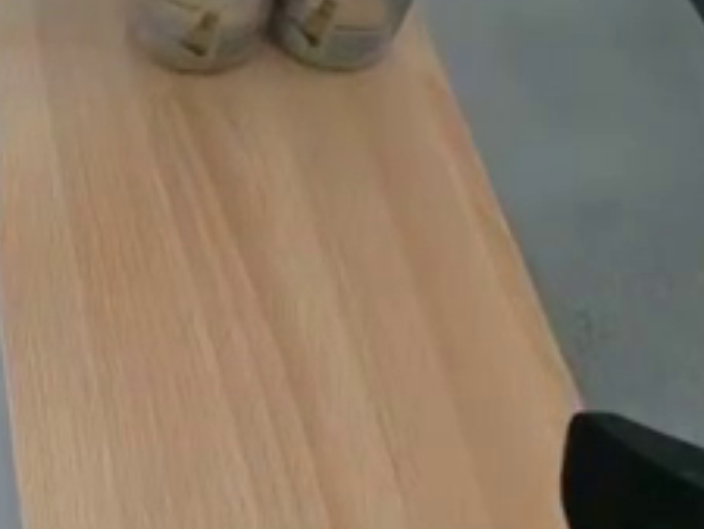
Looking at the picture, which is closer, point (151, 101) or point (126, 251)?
point (126, 251)

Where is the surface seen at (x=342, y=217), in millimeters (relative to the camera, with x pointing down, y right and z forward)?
(-18, -5, 394)

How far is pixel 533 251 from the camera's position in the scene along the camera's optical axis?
5.427 feet

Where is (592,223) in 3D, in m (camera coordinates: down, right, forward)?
(-0.062, 0.364, 1.724)

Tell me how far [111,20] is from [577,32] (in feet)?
5.49

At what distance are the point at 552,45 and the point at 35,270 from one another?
1.71 metres

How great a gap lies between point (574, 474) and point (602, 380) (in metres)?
1.49

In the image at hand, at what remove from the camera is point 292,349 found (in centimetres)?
35.6

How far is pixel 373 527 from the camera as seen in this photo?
329mm

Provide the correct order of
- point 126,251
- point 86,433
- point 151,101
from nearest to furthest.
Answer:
point 86,433, point 126,251, point 151,101

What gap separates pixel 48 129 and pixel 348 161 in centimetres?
11.8

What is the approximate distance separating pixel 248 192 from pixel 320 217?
0.094ft

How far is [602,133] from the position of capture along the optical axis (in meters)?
1.85

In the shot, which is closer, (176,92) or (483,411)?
(483,411)

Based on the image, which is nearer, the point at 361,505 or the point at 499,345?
the point at 361,505

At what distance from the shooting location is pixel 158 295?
1.154 ft

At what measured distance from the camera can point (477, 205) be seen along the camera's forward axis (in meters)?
0.41

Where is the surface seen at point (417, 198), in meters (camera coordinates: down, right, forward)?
(-0.025, 0.023, 0.408)

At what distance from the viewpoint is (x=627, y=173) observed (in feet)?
5.94

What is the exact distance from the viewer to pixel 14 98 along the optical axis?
38.0 cm

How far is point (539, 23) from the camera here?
6.483 ft

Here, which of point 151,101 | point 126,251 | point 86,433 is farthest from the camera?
point 151,101

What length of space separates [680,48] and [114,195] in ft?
6.00
